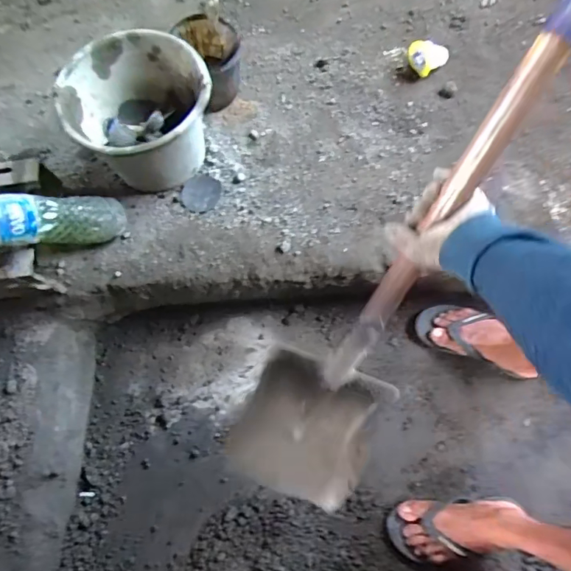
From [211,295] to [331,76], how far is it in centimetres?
55.0

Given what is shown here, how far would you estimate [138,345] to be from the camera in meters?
1.019

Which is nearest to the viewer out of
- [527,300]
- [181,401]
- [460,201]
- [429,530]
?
[527,300]

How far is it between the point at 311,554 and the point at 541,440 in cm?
50.8

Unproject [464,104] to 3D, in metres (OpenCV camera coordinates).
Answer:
(0.383, -0.388, 0.975)

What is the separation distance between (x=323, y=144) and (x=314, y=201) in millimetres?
139

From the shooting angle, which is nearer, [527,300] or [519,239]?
[527,300]

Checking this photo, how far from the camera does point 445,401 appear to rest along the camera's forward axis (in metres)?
0.962

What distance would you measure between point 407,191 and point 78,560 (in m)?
0.942

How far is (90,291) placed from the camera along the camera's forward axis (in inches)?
34.22

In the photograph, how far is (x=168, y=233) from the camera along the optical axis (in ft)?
2.908

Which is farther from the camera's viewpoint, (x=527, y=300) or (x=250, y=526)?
(x=250, y=526)

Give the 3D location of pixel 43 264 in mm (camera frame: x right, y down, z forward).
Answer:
(-443, -38, 847)

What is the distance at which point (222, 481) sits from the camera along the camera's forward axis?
0.939 m

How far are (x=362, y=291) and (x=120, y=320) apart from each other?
53.5cm

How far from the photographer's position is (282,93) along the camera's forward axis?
99.2 centimetres

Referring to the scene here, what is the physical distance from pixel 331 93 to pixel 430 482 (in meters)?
0.835

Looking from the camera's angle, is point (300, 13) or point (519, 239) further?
point (300, 13)

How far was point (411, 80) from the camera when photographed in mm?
998

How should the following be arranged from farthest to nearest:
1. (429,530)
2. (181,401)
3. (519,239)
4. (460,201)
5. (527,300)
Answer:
(181,401) → (429,530) → (460,201) → (519,239) → (527,300)

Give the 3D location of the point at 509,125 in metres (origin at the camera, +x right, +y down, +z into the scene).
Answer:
(0.246, -0.175, 0.499)

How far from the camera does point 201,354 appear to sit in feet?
3.334

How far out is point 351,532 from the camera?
89.7cm
